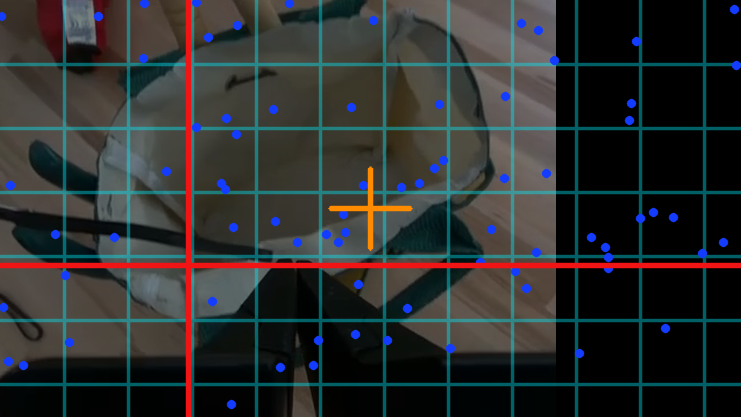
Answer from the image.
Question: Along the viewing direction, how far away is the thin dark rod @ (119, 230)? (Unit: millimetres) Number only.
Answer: 167

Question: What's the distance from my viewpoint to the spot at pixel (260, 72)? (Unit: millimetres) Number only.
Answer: 214

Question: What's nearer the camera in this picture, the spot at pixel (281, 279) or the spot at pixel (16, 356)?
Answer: spot at pixel (281, 279)

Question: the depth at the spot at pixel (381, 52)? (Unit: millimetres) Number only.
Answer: 209

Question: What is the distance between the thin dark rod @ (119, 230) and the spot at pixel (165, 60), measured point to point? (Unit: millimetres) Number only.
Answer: 89

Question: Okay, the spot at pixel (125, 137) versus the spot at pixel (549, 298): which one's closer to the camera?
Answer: spot at pixel (125, 137)

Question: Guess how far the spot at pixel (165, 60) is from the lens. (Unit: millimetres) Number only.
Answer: 187

